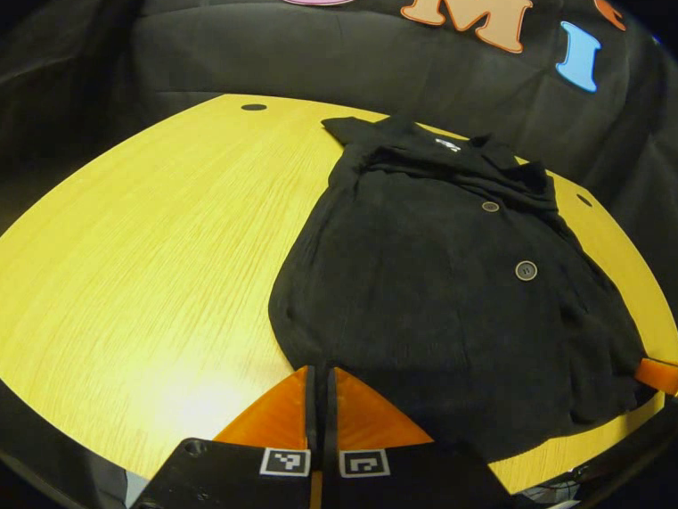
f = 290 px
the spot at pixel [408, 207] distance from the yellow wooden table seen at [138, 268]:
25 centimeters
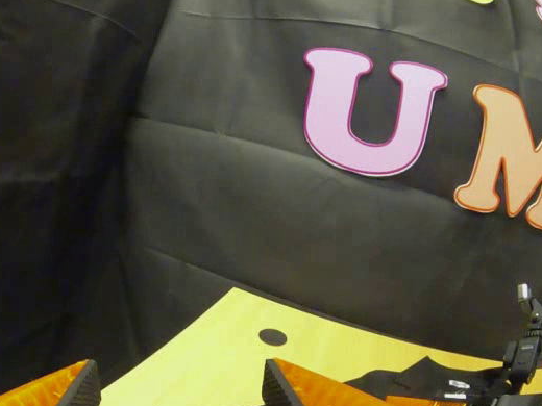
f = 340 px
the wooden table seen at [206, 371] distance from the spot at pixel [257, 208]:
43 centimeters
